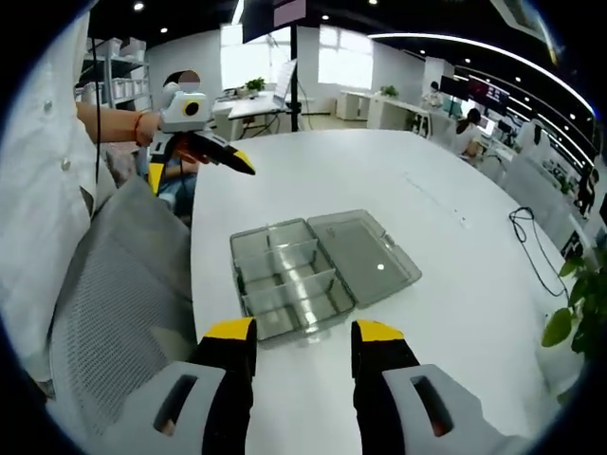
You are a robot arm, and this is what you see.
**What is the depth value of the spot at pixel (198, 103) in mm? Format: JSON**
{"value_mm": 206}

**Of the spot at pixel (431, 188) and the spot at pixel (268, 63), which lies nearer to the camera? Format: JSON**
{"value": "spot at pixel (431, 188)"}

**Straight-line distance, the spot at pixel (268, 63) to the spot at pixel (390, 88) in mm? Format: JSON**
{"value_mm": 2699}

**Work out which of the spot at pixel (306, 400) and the spot at pixel (390, 88) is closer to the camera. Format: JSON**
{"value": "spot at pixel (306, 400)"}

**Which one is more distant from the lens: the spot at pixel (334, 183) or the spot at pixel (444, 123)? Format: JSON**
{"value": "spot at pixel (444, 123)"}

**what's the real distance the spot at pixel (306, 400) to the spot at pixel (431, 188)
[mm] Format: JSON**
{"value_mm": 584}

**Quick check: how far is the spot at pixel (334, 183) from the spot at pixel (198, 103) in mm? Format: JSON**
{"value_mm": 352}

